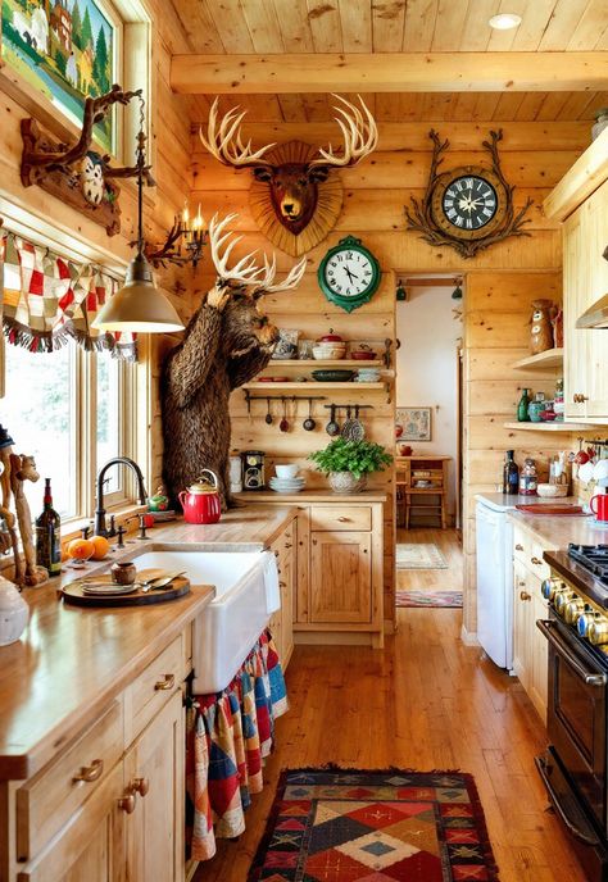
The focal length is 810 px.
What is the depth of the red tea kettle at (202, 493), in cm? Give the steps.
Opposite edges: (203, 469), (203, 524)
Real size: about 26.6 cm
Size in pixels = 524 - 469 = 55 px
Depth = focal length * real size / size in pixels = 810 * 26.6 / 55 = 391.7 cm
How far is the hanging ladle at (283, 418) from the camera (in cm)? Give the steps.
Opposite edges: (284, 397), (283, 432)
Real size: about 22.5 cm
Size in pixels = sqrt((284 - 283)^2 + (432 - 397)^2) = 35 px
Depth = focal length * real size / size in pixels = 810 * 22.5 / 35 = 520.7 cm
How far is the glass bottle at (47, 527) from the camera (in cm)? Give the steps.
Opposite edges: (47, 478), (49, 576)
Real size: about 29.8 cm
Size in pixels = sqrt((49 - 47)^2 + (576 - 478)^2) = 98 px
Depth = focal length * real size / size in pixels = 810 * 29.8 / 98 = 246.3 cm
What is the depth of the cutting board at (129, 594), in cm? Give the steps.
Opposite edges: (60, 598), (190, 582)
Real size: about 34.0 cm
Size in pixels = sqrt((190 - 60)^2 + (598 - 582)^2) = 131 px
Depth = focal length * real size / size in pixels = 810 * 34.0 / 131 = 210.2 cm
